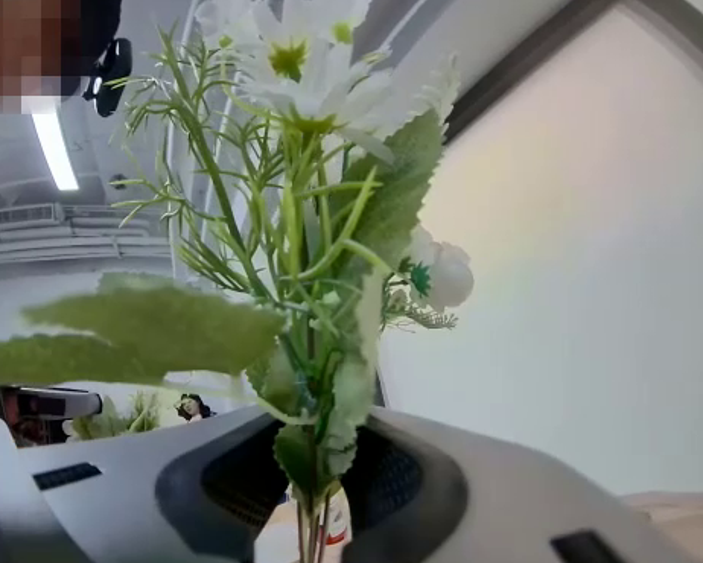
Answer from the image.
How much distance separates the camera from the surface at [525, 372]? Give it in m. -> 0.611 metres.
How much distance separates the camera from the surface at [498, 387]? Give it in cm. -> 67.4 centimetres.
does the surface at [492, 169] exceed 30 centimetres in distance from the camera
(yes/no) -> Yes.
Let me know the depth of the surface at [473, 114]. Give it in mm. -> 641 millimetres.
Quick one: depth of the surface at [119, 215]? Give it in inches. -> 61.3 inches.
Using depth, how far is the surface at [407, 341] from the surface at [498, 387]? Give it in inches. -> 15.8 inches.
